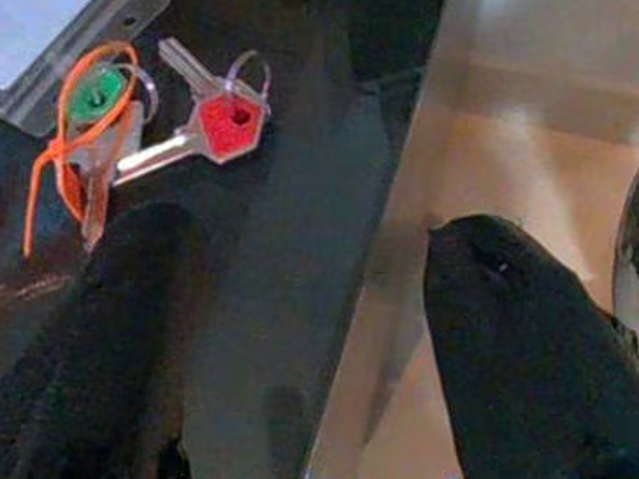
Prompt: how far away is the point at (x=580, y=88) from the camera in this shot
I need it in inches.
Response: about 34.6 inches

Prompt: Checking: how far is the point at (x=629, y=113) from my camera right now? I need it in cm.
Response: about 87.0 centimeters

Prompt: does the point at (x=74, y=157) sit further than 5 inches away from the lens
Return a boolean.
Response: true

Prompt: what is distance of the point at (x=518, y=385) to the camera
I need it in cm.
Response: about 7.7 centimeters

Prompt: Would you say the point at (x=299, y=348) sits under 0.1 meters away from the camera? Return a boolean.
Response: false

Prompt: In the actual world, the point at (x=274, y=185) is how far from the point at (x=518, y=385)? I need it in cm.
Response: about 15.2 centimeters

